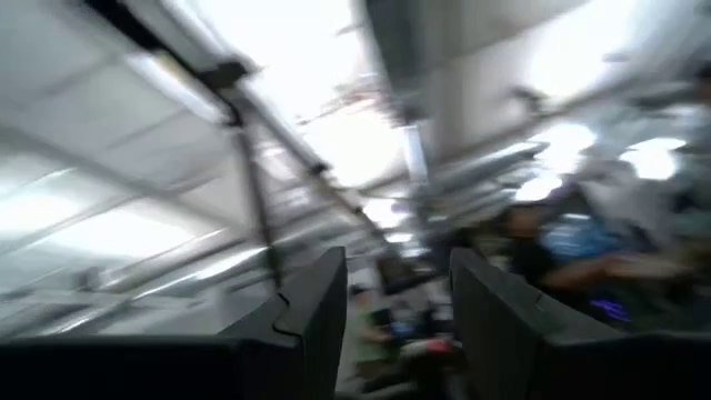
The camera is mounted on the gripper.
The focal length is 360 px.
point (100, 303) depth from viewpoint	3.73 m
point (89, 36) camera distance	1.69 m
camera depth of point (412, 219)	3.96 m
depth reading for point (23, 36)	1.59 m
